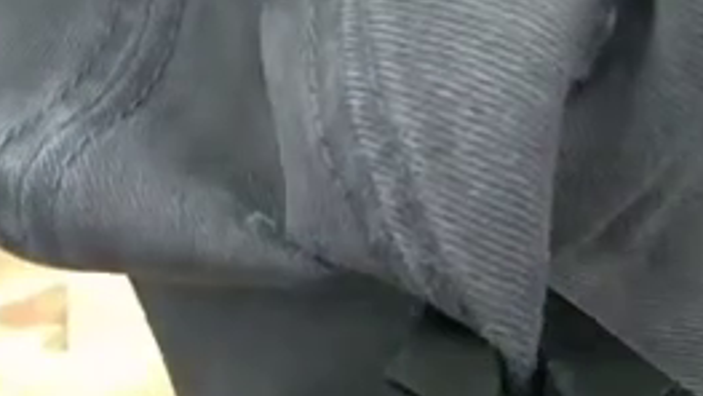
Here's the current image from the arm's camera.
Operator: Okay, the spot at pixel <9, 284> versus the spot at pixel <493, 4>: which one's closer to the camera?
Robot: the spot at pixel <493, 4>
Operator: Check: the spot at pixel <134, 159> nearer than 190 millimetres to camera? (Y/N)
Robot: Y
Operator: I'd like the distance from the camera to the spot at pixel <586, 207>. A rough figure will do.
Robot: 110 millimetres
Operator: Report the depth value at the spot at pixel <466, 17>. A rough figure will do.
Robot: 94 millimetres
Operator: If you stretched a string from the spot at pixel <9, 284> straight to the spot at pixel <586, 207>, how long would it be? A rough figure will do.
Robot: 423 millimetres
Operator: the depth at the spot at pixel <498, 202>? A rough figure will do.
Robot: 91 millimetres
Operator: What distance separates the spot at pixel <493, 4> from the spot at pixel <134, 159>? A rough figure will do.
Robot: 52 millimetres
Operator: distance from camera to the spot at pixel <586, 231>? A rough figure will do.
Robot: 112 millimetres
